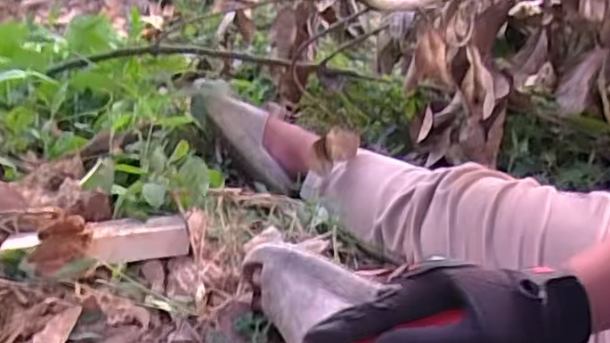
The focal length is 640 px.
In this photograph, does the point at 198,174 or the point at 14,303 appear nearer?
the point at 14,303

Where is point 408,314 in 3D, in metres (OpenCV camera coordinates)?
(0.069, 0.095, 0.434)

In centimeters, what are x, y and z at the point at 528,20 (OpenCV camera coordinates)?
(38.1, -25.8, 109.3)

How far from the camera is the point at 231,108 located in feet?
3.74

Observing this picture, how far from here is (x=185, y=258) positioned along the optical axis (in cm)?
84.8

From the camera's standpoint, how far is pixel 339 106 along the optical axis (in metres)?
1.31

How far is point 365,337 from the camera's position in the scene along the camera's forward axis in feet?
1.41

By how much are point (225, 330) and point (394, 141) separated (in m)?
0.50

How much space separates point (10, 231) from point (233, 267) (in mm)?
307

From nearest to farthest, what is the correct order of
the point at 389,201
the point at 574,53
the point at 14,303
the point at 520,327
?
the point at 520,327 < the point at 14,303 < the point at 389,201 < the point at 574,53

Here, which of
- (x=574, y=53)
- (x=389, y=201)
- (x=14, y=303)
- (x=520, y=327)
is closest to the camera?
(x=520, y=327)

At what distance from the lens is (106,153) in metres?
0.96

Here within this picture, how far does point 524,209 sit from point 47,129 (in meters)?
0.80

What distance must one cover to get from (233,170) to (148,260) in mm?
317

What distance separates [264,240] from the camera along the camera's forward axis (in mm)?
858

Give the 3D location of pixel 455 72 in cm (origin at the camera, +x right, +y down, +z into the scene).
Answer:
(18.7, -12.4, 80.0)

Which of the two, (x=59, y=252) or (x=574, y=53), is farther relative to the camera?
(x=574, y=53)

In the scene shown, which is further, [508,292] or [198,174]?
[198,174]

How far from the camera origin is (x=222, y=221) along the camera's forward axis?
37.78 inches

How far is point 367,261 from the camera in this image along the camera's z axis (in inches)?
34.66

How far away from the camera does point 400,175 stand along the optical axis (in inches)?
35.95

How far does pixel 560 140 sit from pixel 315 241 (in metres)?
0.42

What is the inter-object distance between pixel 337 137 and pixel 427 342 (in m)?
0.59
